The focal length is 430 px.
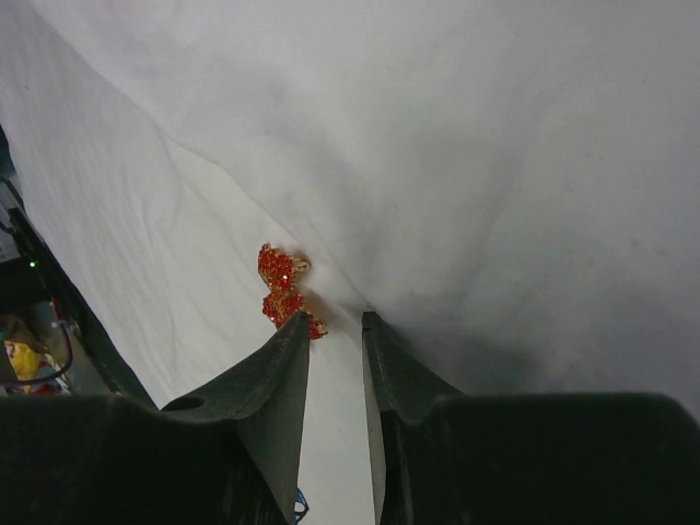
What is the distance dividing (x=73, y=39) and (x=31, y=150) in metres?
0.246

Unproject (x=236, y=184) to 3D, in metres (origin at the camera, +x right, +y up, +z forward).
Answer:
(-0.046, 0.032, 0.168)

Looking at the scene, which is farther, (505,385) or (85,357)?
(85,357)

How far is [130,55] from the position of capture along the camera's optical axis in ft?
0.586

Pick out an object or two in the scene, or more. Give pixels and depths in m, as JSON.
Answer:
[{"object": "brooch", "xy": [282, 289], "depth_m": 0.162}]

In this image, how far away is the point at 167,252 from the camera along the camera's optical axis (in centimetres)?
24.7

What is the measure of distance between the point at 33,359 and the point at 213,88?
96.9cm

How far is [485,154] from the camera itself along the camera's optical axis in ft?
0.324

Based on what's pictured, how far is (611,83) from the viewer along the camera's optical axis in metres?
0.077

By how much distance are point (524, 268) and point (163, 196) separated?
0.190 meters

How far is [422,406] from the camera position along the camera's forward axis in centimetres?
7.0

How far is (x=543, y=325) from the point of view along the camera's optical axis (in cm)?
10.5

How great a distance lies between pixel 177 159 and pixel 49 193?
0.276 m

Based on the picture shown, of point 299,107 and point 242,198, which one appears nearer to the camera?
point 299,107

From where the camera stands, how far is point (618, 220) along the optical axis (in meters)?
0.085

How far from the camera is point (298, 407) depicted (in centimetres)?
12.0

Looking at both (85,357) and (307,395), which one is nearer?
(307,395)

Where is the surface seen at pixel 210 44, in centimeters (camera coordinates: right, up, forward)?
(-4.8, 7.5, 14.4)
